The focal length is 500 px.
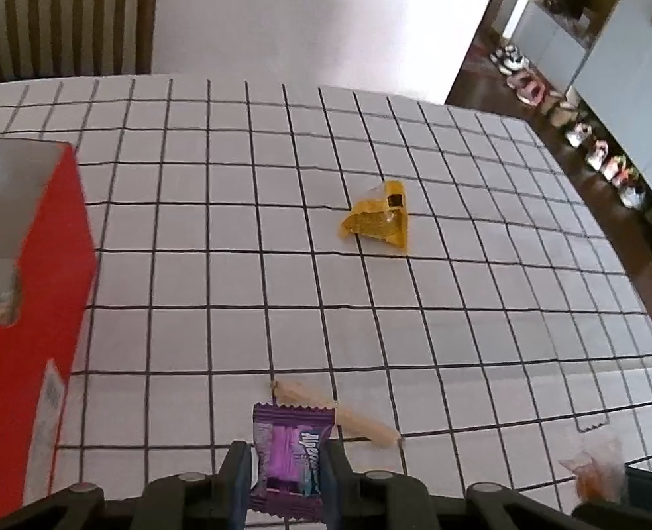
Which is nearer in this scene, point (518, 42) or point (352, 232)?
point (352, 232)

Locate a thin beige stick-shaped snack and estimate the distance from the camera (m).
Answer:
(356, 420), 0.279 m

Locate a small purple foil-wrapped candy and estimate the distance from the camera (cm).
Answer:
[289, 458], 14.8 cm

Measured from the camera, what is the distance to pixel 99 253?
1.029 feet

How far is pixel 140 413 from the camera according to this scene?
256mm

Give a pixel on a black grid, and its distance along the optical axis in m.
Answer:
[455,317], 0.353 m

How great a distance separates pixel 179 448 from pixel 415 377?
0.16 metres

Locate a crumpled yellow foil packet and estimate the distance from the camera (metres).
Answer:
(379,218), 0.358 metres

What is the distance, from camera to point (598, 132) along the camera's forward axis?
2091 mm

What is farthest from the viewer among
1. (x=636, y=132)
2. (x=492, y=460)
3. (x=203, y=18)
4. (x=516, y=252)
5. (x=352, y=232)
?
(x=636, y=132)

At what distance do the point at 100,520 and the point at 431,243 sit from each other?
349 mm

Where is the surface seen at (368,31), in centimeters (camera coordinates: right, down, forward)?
(10.9, -55.9, 109.0)

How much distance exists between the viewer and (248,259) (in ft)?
1.12

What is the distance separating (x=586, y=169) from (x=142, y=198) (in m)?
2.21

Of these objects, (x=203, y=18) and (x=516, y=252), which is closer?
(x=516, y=252)

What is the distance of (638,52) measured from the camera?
1.74m

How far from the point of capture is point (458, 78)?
2.24m

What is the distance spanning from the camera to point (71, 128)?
1.257 ft

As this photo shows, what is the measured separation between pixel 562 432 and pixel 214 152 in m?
0.35

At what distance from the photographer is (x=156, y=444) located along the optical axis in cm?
24.8

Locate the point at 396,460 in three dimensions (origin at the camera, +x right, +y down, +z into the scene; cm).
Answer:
(4.3, 11.4, 27.6)
